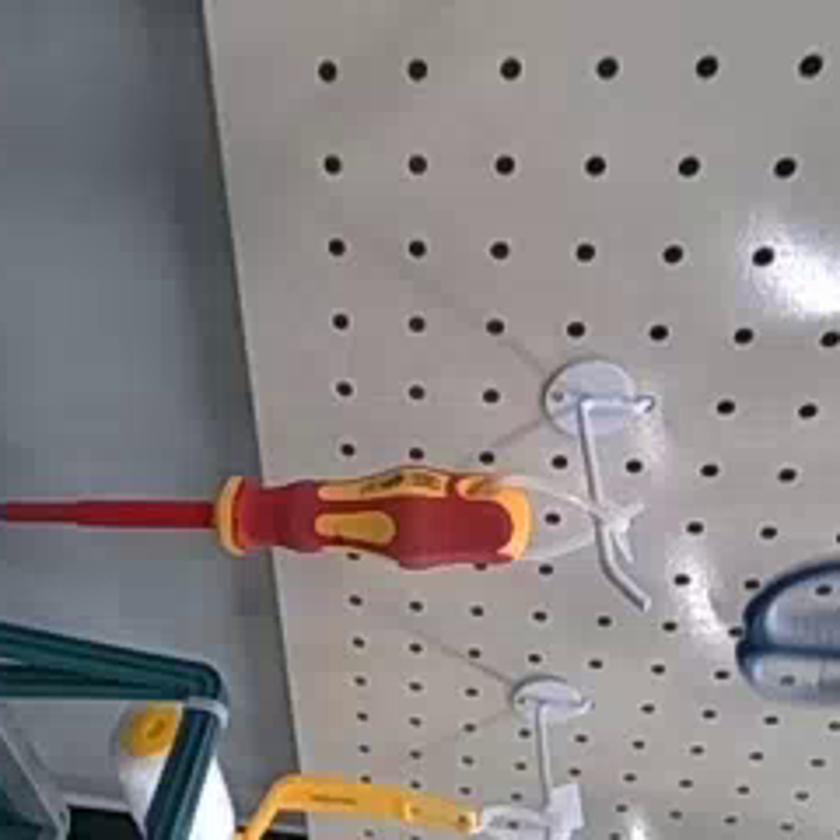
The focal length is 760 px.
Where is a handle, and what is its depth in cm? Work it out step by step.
Position in the image: (432, 516)
Opposite edges: (218, 518), (530, 518)
Size in the image = 530 - 218 = 312 px
Actual size ≈ 9.7 cm
Depth = focal length * actual size / size in the image = 760 * 9.7 / 312 = 23.6 cm
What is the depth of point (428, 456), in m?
0.315
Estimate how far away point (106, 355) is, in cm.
34.7
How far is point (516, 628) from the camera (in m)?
0.359
